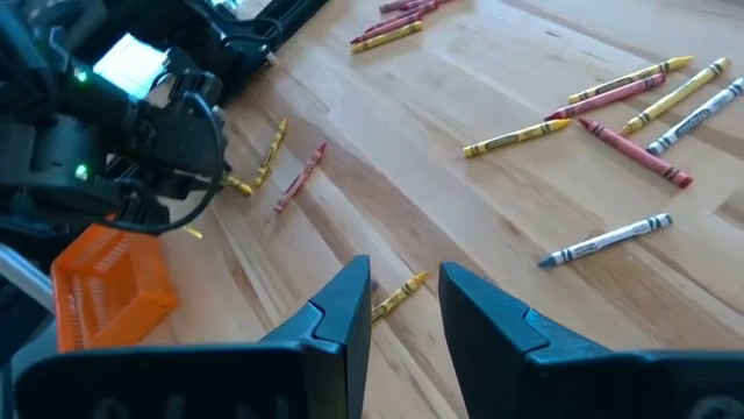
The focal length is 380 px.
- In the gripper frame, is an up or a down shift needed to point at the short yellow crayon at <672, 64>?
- Shift up.
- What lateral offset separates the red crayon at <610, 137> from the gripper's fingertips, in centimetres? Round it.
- Around 17 cm to the right.
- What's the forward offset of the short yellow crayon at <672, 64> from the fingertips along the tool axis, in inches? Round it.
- Roughly 9 in.
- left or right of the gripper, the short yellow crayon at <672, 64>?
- I'd say right.
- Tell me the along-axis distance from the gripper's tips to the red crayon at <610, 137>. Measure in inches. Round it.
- 8 in ahead.
